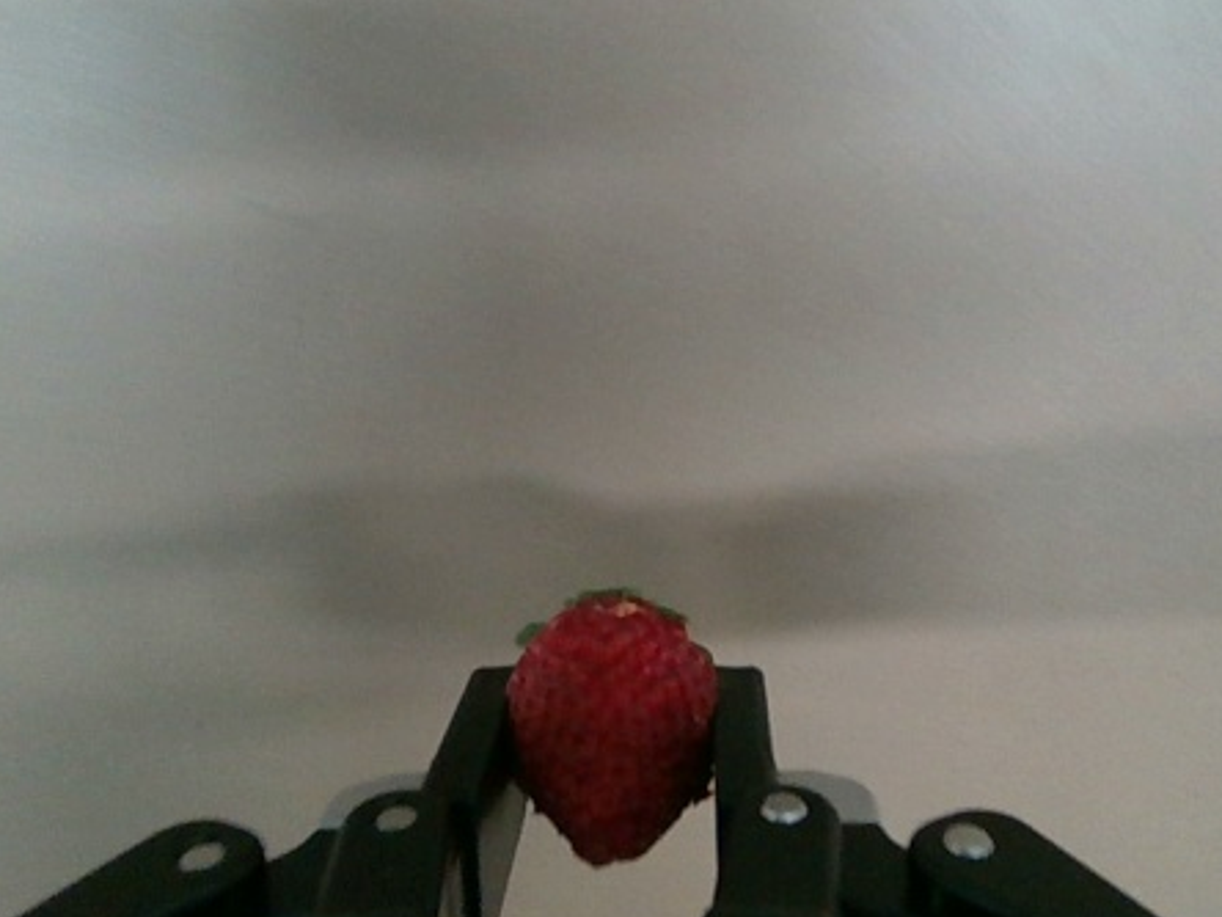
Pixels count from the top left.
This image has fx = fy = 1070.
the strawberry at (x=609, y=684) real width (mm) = 27
